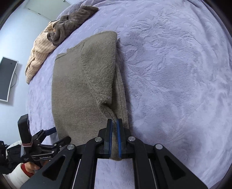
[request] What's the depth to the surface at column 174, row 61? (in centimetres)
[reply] About 11.9 centimetres
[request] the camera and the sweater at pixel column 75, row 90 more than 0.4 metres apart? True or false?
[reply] False
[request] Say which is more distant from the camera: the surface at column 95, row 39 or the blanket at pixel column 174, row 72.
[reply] The surface at column 95, row 39
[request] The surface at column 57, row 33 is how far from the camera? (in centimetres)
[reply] About 30.7 centimetres
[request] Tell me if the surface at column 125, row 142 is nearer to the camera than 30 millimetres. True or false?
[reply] False
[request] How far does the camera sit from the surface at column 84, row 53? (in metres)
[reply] About 0.165 metres
